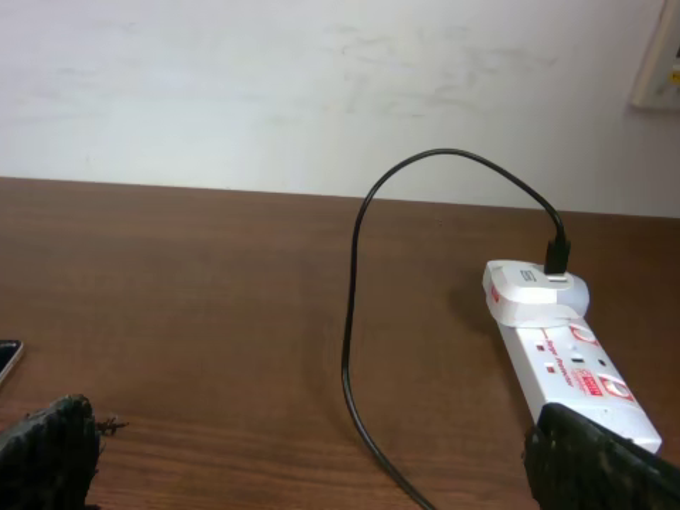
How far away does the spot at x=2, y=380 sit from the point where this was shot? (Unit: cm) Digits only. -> 31.0
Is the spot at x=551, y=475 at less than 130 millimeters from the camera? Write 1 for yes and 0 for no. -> 1
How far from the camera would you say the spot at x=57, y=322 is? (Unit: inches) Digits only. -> 14.5
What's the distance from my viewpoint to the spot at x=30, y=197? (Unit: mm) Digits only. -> 576
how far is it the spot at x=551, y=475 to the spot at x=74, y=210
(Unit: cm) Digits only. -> 59.9
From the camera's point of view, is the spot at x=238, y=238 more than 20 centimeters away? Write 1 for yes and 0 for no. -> 1
